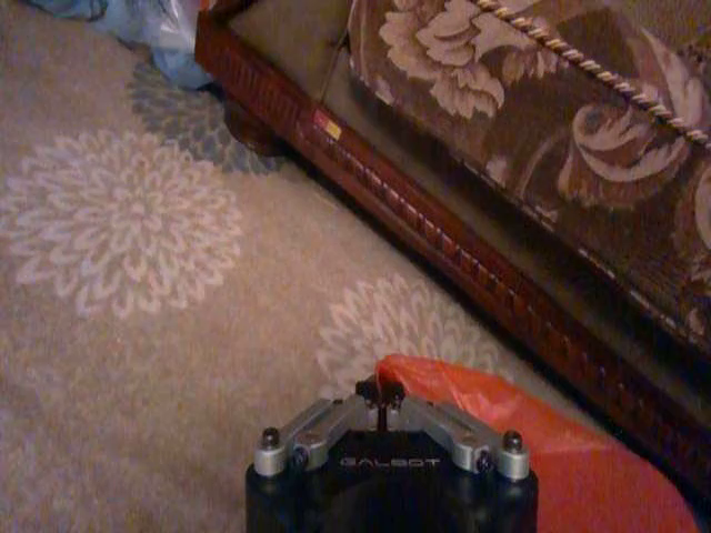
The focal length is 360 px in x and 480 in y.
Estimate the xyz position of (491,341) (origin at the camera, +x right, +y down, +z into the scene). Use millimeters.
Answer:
(288, 118, 798)

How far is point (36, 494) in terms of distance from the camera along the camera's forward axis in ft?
1.153

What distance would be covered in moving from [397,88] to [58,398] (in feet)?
1.694

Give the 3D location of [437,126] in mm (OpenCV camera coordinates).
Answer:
(112, -160, 534)

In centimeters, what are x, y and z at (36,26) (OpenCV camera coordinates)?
(-63.7, -35.9, 70.8)

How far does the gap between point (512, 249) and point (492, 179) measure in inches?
6.35

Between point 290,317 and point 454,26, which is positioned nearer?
point 454,26

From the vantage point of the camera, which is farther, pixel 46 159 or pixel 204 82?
pixel 204 82

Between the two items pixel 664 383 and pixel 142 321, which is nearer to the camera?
pixel 142 321

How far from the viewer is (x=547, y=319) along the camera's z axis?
674mm

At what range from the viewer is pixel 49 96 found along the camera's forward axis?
2.058 feet

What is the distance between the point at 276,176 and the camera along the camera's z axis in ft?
2.574

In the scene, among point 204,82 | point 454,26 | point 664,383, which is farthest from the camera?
point 204,82

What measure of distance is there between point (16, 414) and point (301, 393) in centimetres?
31.6

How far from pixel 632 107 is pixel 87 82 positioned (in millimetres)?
907

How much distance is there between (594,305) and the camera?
0.639 meters

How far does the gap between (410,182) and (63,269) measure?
0.540 m

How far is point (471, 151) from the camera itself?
532 millimetres

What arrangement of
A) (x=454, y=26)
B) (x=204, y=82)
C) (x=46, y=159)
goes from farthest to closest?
(x=204, y=82)
(x=46, y=159)
(x=454, y=26)

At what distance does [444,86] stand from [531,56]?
0.113m

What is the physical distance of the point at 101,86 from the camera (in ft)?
2.300

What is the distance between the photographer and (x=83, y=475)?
1.228ft

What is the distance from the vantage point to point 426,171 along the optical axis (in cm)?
65.7
